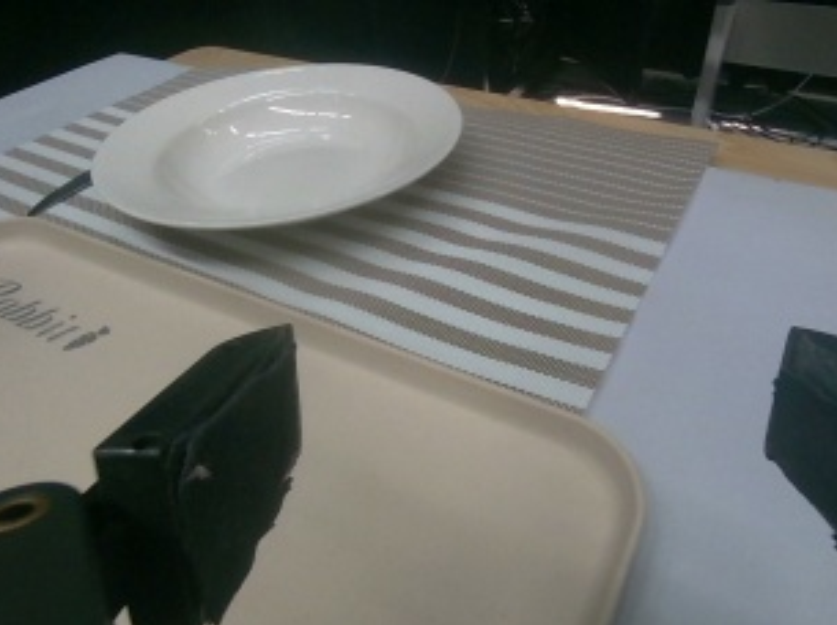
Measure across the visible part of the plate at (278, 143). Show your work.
True span ≈ 20.5 cm
Edge pixels: (95, 177), (458, 116)
Apparent span = √((458 - 95)² + (177 - 116)²) = 368 px
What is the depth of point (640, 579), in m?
0.186
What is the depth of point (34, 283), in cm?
30.5
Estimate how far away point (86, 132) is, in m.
0.444
